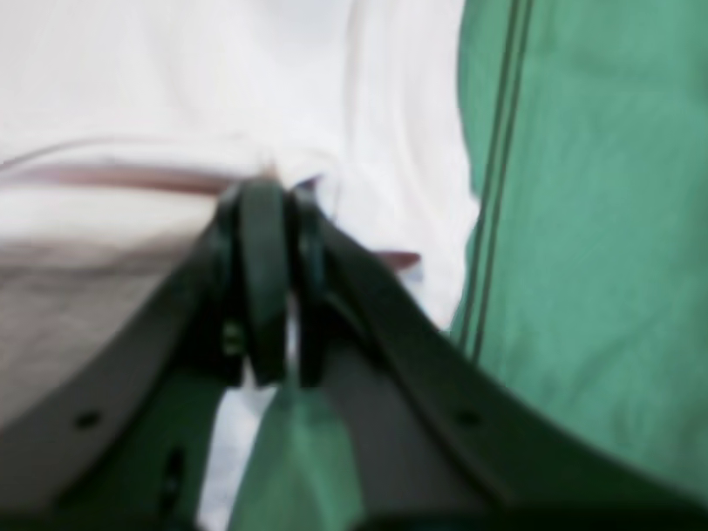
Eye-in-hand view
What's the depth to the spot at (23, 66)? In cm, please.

15.5 cm

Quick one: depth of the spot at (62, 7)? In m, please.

0.167 m

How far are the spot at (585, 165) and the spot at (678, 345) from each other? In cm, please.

8.6 cm

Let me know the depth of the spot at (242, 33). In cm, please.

18.3 cm

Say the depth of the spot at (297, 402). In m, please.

0.194 m

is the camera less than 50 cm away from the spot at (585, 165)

Yes

